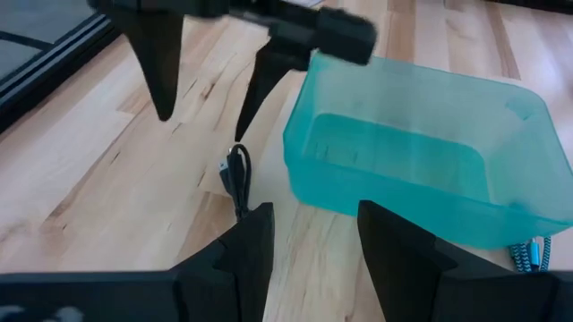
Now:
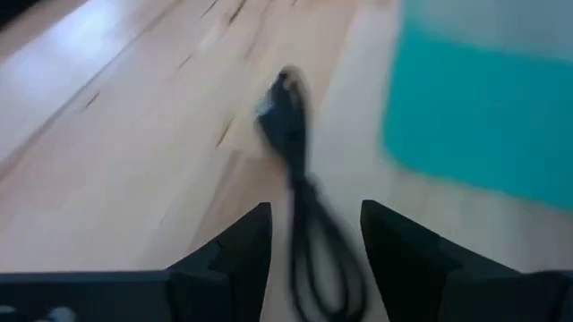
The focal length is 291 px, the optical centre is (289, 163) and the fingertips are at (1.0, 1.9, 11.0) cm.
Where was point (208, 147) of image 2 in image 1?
[190, 188]
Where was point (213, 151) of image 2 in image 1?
[194, 190]
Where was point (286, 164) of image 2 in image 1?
[236, 200]
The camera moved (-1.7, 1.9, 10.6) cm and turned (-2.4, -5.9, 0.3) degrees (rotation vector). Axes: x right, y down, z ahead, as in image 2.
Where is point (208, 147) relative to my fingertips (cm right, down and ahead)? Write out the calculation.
Match in image 1: (190, 188)
Lens distortion: small
Without the rotation = (190, 188) rotated by (2.4, 5.9, -0.3) degrees = (223, 176)
Parallax in y = 176 - 147 = 29 px
Pixels from centre = 176 - 163 = 13 px
Depth = (focal length × move down - pixels from centre × move ahead) / parallax = (291 × 1.9 - 13 × 10.6) / 29 = (552.9 - 137.8) / 29 = 415.1 / 29 = 14.3 cm
Right of the camera = (x - centre x) × depth / focal length = (208 - 289) × 14.3 / 291 = -4.0 cm
Down from the camera = (y - centre y) × depth / focal length = (147 - 163) × 14.3 / 291 = -0.8 cm
Offset = (right, down, depth) - fingertips = (-4.0, -0.8, 14.3) - (1.0, 1.9, 11.0) = (-5.0, -2.7, 3.3) cm
Between the fingers? no
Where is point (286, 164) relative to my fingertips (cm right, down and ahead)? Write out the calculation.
Match in image 1: (236, 200)
Lens distortion: small
Without the rotation = (236, 200) rotated by (2.4, 5.9, -0.3) degrees = (267, 187)
Parallax in y = 187 - 164 = 23 px
Pixels from centre = 187 - 163 = 24 px
Depth = (focal length × move down - pixels from centre × move ahead) / parallax = (291 × 1.9 - 24 × 10.6) / 23 = (552.9 - 254.4) / 23 = 298.5 / 23 = 13.0 cm
Right of the camera = (x - centre x) × depth / focal length = (286 - 289) × 13.0 / 291 = -0.1 cm
Down from the camera = (y - centre y) × depth / focal length = (164 - 163) × 13.0 / 291 = 0.0 cm
Offset = (right, down, depth) - fingertips = (-0.1, 0.0, 13.0) - (1.0, 1.9, 11.0) = (-1.1, -1.9, 2.0) cm
Between the fingers? no
